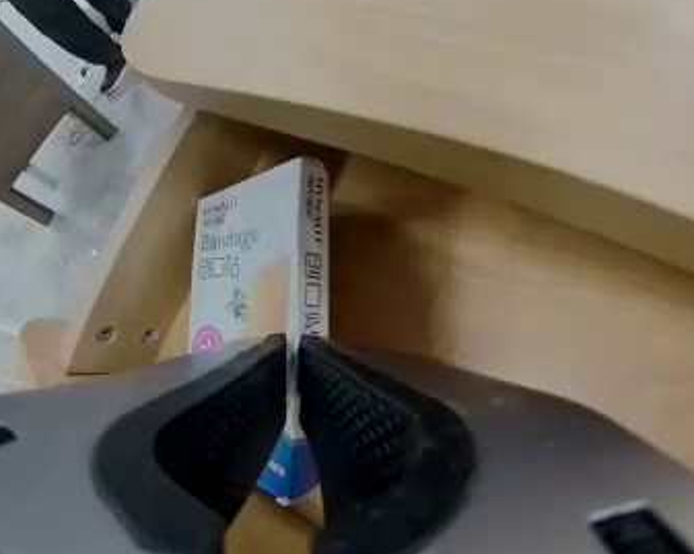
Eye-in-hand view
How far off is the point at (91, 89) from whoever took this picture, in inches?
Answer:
43.7in
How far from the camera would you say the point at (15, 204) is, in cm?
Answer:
69.3cm
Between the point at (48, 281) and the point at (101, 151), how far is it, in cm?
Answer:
52.5cm
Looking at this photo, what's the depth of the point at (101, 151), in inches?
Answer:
34.7in
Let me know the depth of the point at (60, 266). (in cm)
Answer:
76.0cm
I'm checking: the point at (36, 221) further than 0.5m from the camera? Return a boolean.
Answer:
True
